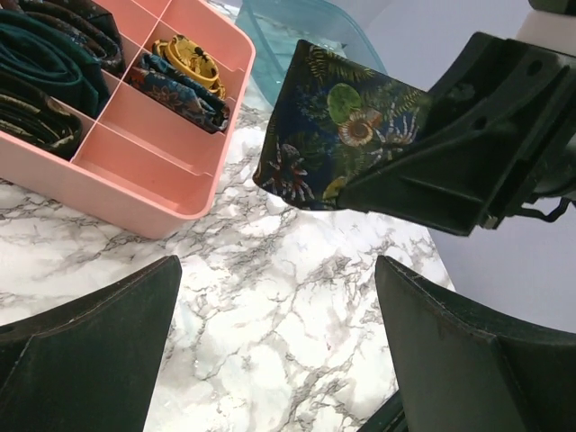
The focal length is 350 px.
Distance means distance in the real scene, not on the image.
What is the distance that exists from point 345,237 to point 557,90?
43.6cm

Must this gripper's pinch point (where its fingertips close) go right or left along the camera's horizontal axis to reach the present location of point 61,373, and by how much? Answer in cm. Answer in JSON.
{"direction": "left", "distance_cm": 4.2}

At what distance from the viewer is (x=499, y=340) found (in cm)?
6.2

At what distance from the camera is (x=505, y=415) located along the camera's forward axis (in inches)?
2.52

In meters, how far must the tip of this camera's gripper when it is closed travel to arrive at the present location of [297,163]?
0.06

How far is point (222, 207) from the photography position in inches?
17.70

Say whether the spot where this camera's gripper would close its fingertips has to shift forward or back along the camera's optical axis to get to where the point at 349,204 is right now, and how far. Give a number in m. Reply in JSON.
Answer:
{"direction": "forward", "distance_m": 0.051}

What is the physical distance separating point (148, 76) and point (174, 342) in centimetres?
25.9

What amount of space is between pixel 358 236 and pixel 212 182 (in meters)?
0.33

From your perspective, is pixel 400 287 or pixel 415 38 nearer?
pixel 400 287

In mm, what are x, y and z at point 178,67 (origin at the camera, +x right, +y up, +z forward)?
(-127, 174, 399)

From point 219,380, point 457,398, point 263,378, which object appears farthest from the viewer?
point 263,378

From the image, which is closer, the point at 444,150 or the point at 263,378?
the point at 444,150

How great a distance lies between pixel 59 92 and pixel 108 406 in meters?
0.30

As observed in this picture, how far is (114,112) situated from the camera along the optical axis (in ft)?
1.23

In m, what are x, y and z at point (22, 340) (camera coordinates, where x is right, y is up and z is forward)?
(-0.050, -0.023, 0.065)

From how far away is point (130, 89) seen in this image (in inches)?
13.75

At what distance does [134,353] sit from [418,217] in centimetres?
16.1

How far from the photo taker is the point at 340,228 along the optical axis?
0.58 metres

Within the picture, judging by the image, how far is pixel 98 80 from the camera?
1.065 feet

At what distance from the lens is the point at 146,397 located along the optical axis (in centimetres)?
11.6

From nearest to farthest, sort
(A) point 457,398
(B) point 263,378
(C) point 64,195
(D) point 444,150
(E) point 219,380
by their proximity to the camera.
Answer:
(A) point 457,398
(D) point 444,150
(C) point 64,195
(E) point 219,380
(B) point 263,378

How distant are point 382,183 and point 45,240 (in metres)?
0.30

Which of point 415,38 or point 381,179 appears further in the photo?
point 415,38

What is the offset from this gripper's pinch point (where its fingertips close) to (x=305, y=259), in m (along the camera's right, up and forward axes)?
(0.028, -0.038, 0.358)

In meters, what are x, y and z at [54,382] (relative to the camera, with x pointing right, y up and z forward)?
(-0.049, -0.034, 0.072)

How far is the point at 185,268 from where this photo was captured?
15.23 inches
